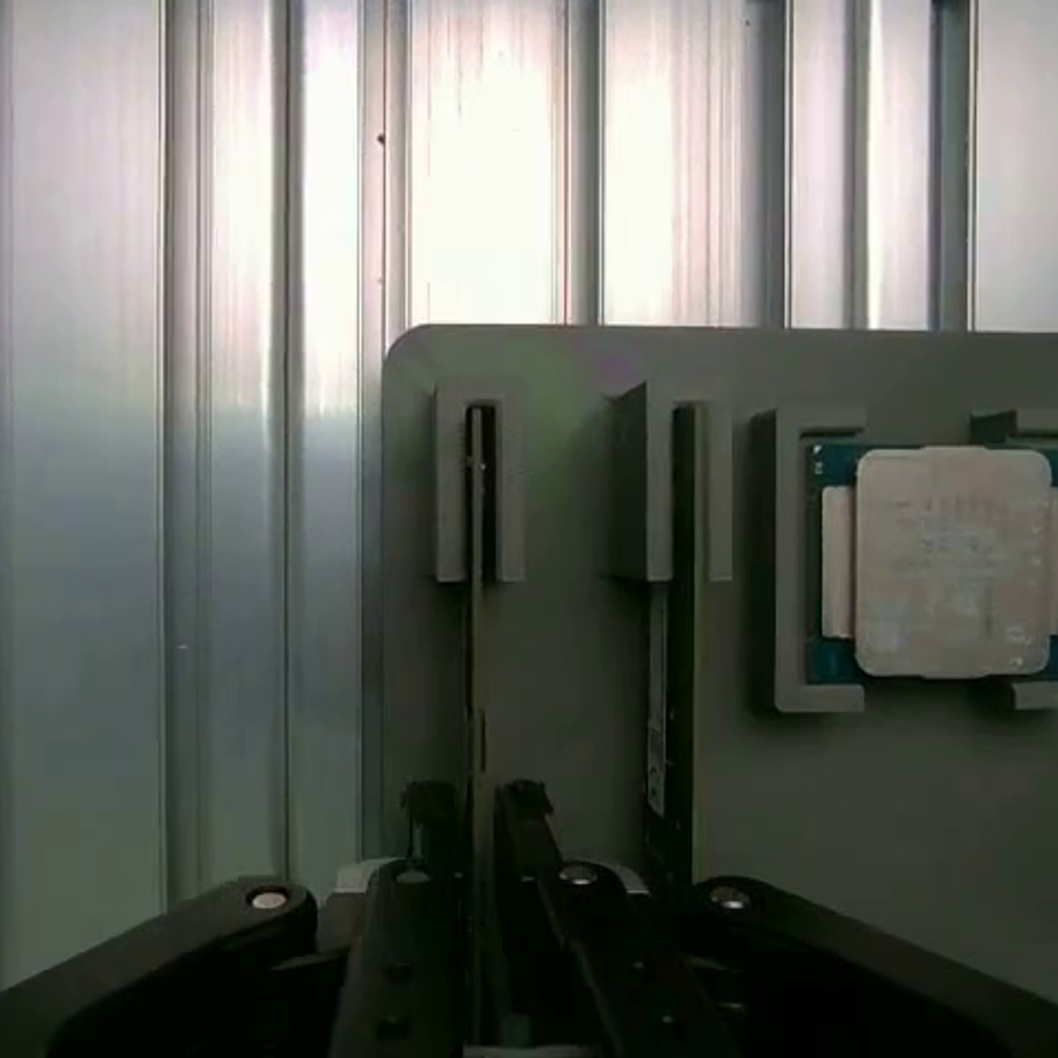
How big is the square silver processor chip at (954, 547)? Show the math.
Physical size ≈ 4.3 cm
Edges: (954, 448), (954, 677)
Apparent size = 677 - 448 = 229 px
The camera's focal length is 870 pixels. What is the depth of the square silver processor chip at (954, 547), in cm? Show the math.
Distance = focal length · physical size / apparent size = 870 · 4.3 / 229 = 16.3 cm
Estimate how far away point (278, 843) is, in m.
0.177
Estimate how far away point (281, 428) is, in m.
0.177
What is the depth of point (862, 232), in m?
0.182
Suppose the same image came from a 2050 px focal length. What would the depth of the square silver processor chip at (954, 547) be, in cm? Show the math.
Distance = focal length · physical size / apparent size = 2050 · 4.3 / 229 = 38.5 cm
